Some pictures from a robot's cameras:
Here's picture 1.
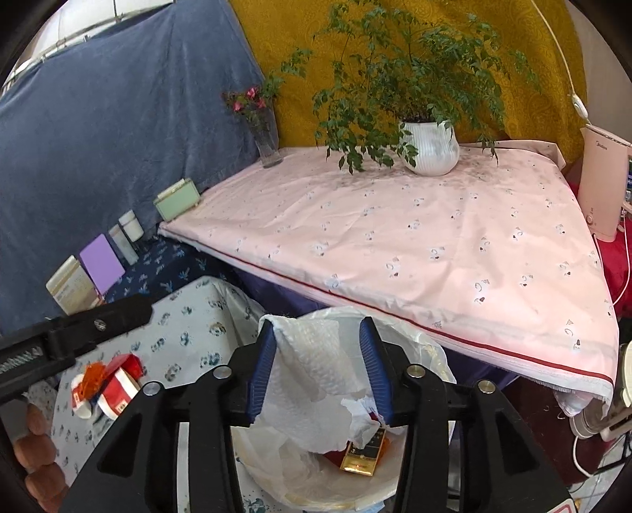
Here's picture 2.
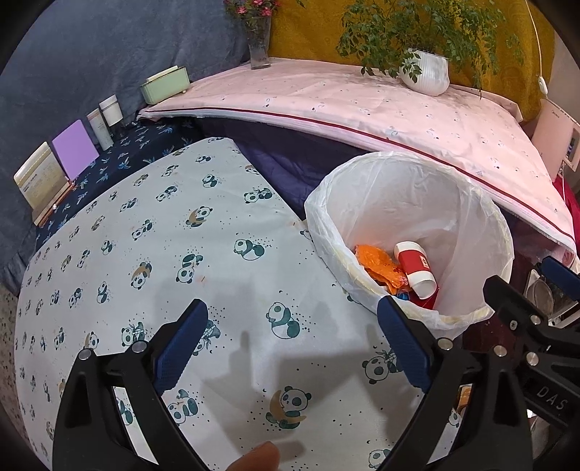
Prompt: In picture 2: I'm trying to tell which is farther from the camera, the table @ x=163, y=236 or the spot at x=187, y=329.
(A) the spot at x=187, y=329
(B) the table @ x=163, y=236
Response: (B) the table @ x=163, y=236

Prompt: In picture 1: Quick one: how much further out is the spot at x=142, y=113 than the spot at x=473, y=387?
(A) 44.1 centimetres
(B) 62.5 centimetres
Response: (B) 62.5 centimetres

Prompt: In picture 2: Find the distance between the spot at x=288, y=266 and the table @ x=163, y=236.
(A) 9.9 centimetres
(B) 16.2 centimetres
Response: (B) 16.2 centimetres

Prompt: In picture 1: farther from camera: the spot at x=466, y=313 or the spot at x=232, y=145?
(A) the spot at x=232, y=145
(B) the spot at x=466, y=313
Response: (A) the spot at x=232, y=145

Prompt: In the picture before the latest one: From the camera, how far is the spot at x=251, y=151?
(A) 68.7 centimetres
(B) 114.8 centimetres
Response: (B) 114.8 centimetres

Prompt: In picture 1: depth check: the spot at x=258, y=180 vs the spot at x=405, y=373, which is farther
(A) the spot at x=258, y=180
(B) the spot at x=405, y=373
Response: (A) the spot at x=258, y=180

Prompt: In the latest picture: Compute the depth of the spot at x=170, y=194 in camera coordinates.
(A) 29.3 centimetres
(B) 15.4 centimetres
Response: (A) 29.3 centimetres

